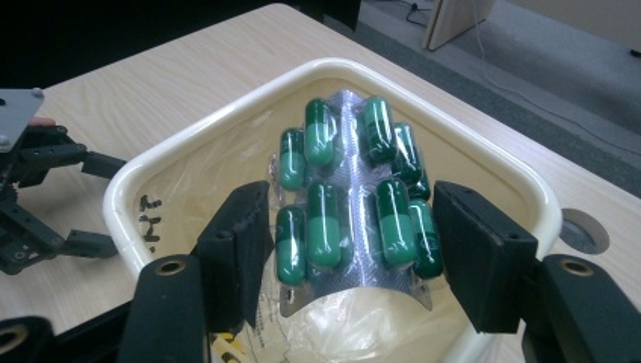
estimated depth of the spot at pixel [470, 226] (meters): 0.079
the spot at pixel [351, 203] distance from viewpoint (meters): 0.090
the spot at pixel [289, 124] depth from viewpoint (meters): 0.213
